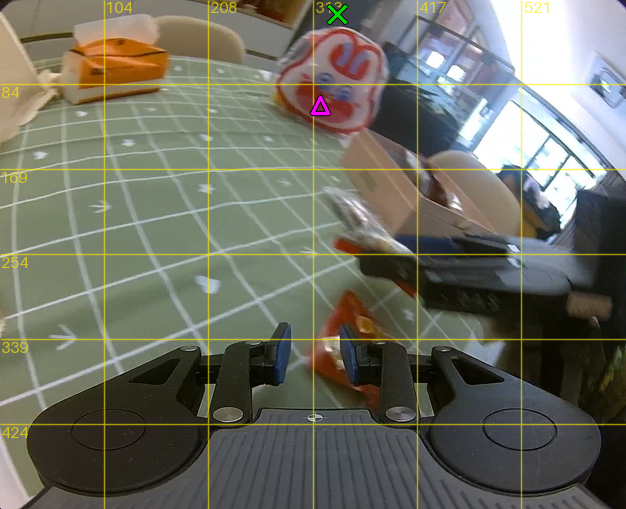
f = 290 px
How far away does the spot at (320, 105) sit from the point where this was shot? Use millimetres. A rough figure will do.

517 millimetres

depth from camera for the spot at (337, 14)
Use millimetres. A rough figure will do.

2041 millimetres

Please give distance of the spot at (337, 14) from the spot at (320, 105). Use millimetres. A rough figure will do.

2531 millimetres

